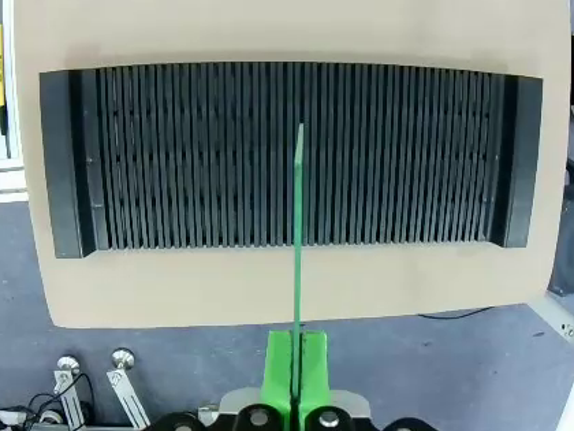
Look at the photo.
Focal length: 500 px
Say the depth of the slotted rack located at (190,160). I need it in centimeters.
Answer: 45.0
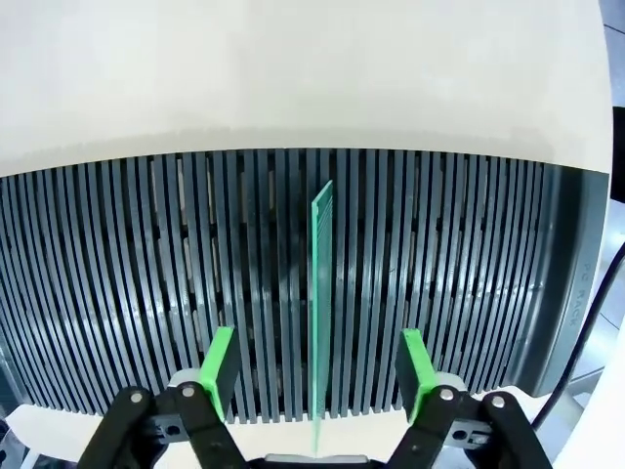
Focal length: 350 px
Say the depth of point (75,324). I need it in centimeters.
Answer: 18.3
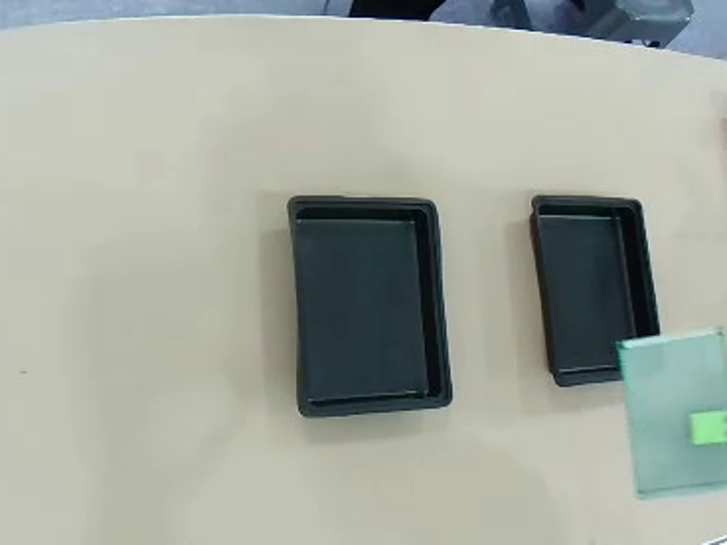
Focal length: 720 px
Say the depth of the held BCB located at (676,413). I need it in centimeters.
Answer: 47.7
